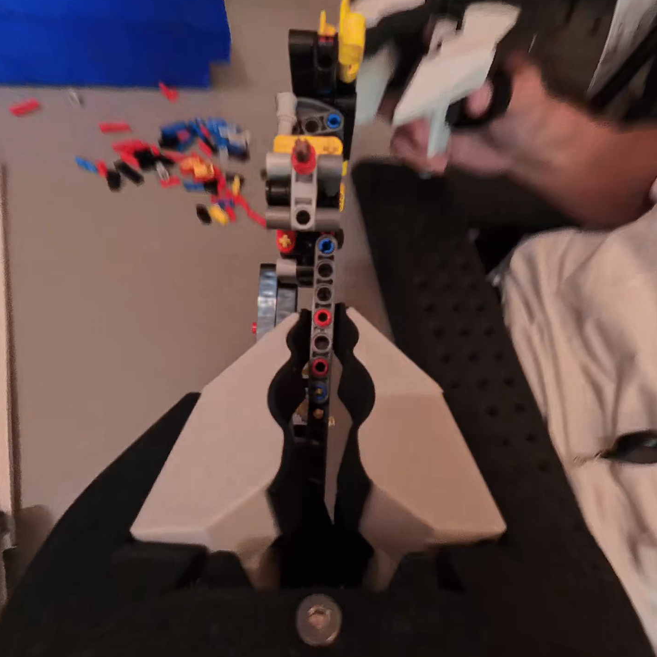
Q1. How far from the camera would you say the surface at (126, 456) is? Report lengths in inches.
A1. 3.0 in.

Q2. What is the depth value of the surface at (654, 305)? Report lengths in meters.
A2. 0.263 m.

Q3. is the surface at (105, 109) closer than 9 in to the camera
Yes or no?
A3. No.

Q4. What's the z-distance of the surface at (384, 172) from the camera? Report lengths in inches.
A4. 14.7 in.

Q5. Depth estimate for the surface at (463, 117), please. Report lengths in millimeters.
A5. 244 mm.

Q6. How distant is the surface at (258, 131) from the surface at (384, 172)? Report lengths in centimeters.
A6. 13.2 cm.

